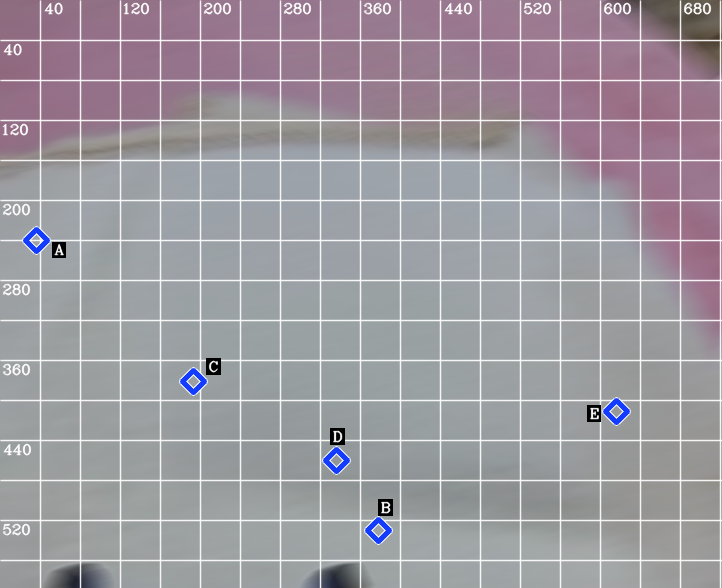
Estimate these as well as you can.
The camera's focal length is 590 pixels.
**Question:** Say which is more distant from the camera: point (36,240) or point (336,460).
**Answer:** point (36,240)

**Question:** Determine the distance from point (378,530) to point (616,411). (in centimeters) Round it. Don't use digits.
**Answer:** ten centimetres

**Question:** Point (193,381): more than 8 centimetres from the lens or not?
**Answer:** yep

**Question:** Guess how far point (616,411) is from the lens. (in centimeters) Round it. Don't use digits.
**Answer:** twenty-one centimetres

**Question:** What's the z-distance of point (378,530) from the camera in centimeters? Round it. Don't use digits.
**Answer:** seventeen centimetres

